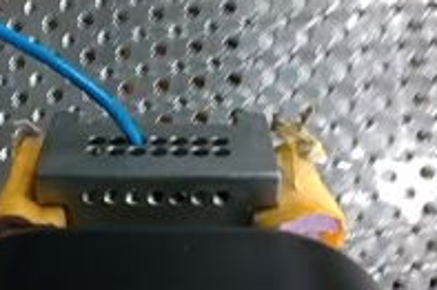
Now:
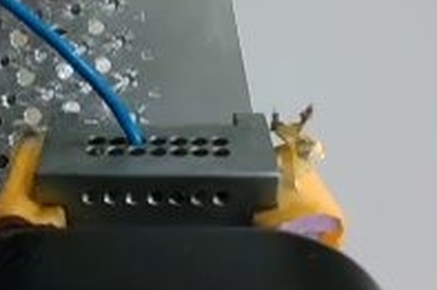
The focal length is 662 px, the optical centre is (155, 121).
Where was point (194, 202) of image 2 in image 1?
moved
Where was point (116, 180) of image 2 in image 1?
moved
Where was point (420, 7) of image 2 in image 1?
out of view
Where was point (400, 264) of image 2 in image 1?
out of view
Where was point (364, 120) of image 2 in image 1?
out of view
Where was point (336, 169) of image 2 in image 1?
out of view
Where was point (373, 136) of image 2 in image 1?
out of view
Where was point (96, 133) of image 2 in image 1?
on the gripper
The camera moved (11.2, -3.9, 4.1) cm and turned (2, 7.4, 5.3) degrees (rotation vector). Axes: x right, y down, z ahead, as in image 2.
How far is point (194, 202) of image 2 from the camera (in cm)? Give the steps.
Match in image 1: it moved, so can't triangulate
Depth ≈ 11.7 cm
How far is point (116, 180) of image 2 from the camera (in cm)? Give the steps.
Match in image 1: it moved, so can't triangulate
Depth ≈ 11.6 cm
